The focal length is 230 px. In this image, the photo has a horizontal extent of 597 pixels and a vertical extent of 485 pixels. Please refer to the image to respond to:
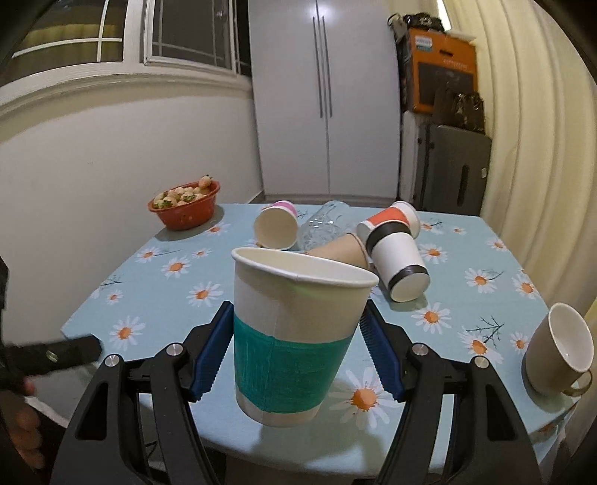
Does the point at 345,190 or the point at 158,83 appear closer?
the point at 158,83

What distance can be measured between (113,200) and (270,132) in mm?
1216

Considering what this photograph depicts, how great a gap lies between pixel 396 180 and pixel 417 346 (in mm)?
1634

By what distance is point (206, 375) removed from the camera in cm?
7.1

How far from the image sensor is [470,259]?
0.316 metres

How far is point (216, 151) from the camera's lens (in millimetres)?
1121

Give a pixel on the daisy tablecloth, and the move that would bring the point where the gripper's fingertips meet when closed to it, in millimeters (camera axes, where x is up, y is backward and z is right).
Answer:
(156,298), offset (-40, -167, -212)

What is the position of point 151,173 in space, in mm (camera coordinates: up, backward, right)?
(281, -710, -545)

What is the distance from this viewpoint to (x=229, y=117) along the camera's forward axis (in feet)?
3.866

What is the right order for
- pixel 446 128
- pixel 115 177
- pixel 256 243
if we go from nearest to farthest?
1. pixel 256 243
2. pixel 115 177
3. pixel 446 128

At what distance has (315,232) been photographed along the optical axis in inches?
13.02

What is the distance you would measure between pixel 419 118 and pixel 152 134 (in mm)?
1352

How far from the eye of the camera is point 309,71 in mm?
1194

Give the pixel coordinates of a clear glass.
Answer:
(325, 224)

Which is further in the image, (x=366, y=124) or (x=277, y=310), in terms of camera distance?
(x=366, y=124)

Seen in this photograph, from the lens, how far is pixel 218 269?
0.354 metres

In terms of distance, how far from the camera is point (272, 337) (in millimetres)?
85

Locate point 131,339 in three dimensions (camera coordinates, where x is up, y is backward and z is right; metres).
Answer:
(-0.121, -0.227, -0.217)

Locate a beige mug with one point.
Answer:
[559,350]

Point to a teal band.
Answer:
(291, 376)

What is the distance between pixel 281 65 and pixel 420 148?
41.77 inches
